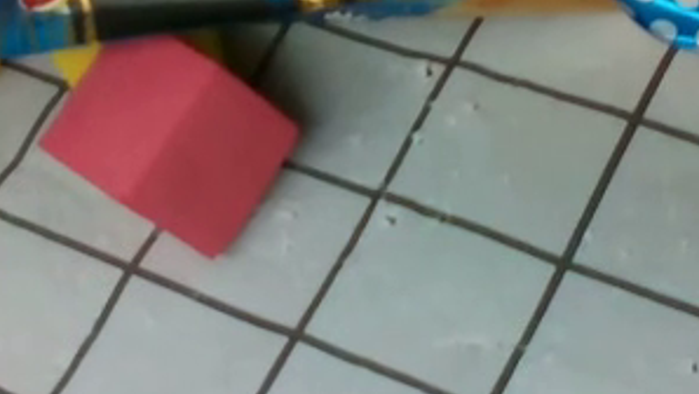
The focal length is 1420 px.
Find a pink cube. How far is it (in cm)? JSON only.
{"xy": [160, 127], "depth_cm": 29.9}
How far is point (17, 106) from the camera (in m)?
0.364
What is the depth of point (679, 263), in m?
0.303
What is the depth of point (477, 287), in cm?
31.0
